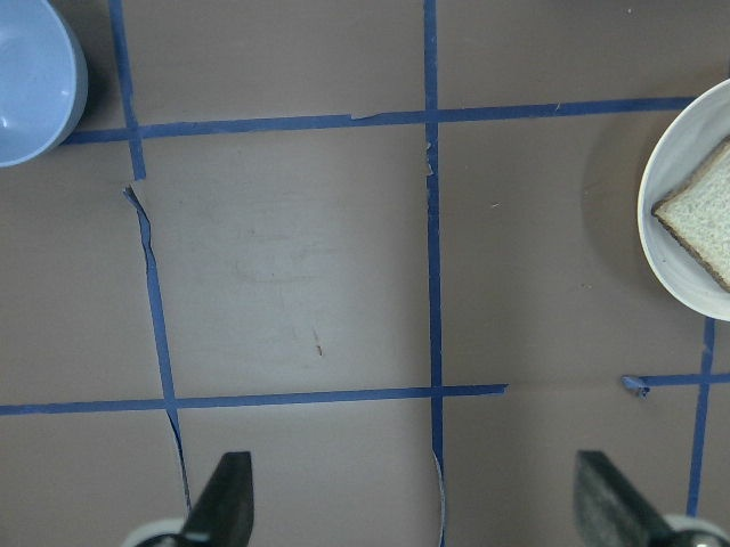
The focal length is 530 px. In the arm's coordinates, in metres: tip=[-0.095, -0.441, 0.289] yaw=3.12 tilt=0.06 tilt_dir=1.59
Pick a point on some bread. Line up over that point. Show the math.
Bread: at (696, 211)
Spot straight below the gripper: (383, 282)
Gap right in the picture: about 0.249 m
Gap up in the picture: about 0.055 m
Picture right, in the arm's axes = (cos(yaw), sin(yaw)) = (cos(3.12), sin(3.12)) = (-1.000, 0.022)
Picture up, in the arm's axes = (-sin(yaw), cos(yaw)) = (-0.022, -1.000)
Move = gap right * picture right + gap up * picture up = 0.249 * (-1.000, 0.022) + 0.055 * (-0.022, -1.000) = (-0.250, -0.050) m
Goal = tip + move = (-0.095, -0.441) + (-0.250, -0.050) = (-0.345, -0.491) m
Length of the move = sqrt((-0.250)^2 + (-0.050)^2) = 0.255 m
Already lined up (within 0.02 m)? 0.255 >= 0.02, so no
